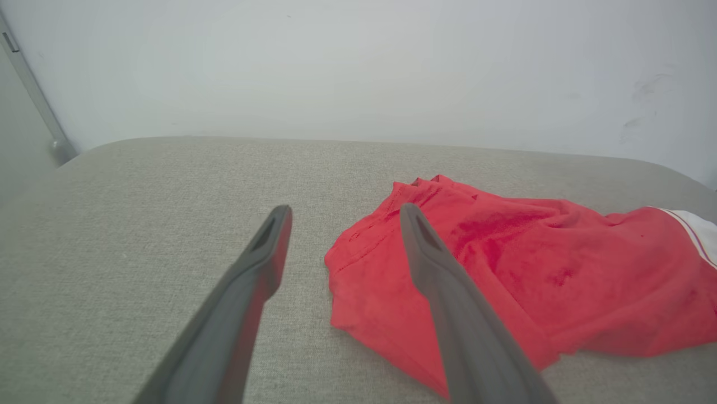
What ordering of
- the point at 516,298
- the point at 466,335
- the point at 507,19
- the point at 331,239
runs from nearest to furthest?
1. the point at 466,335
2. the point at 516,298
3. the point at 331,239
4. the point at 507,19

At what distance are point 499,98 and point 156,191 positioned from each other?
66.7 cm

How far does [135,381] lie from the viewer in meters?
0.16

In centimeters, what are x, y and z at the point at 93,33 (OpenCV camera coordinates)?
(-50.5, -30.8, 50.0)

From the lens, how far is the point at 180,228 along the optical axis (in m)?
0.26

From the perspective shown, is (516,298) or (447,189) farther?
(447,189)

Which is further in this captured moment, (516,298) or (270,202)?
(270,202)

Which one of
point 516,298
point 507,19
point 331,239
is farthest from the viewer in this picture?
point 507,19

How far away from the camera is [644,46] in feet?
1.84

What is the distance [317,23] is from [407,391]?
0.57 m

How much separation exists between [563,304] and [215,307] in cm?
23.6

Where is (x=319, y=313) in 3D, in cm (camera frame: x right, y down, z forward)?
(-2.7, 9.0, 20.4)

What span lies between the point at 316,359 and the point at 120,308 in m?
0.15

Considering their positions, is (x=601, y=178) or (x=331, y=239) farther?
(x=601, y=178)

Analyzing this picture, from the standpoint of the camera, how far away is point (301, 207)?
298mm

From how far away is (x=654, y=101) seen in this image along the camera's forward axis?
63.5cm

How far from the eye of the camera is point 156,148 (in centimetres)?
40.2

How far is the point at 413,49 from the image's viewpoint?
0.55 meters

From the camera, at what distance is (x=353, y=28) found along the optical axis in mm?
523

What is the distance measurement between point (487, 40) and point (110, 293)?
2.259 ft

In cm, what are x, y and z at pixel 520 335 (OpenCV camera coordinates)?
(10.6, 9.2, 17.3)

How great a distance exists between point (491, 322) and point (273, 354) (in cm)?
16.7

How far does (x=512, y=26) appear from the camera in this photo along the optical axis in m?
0.53
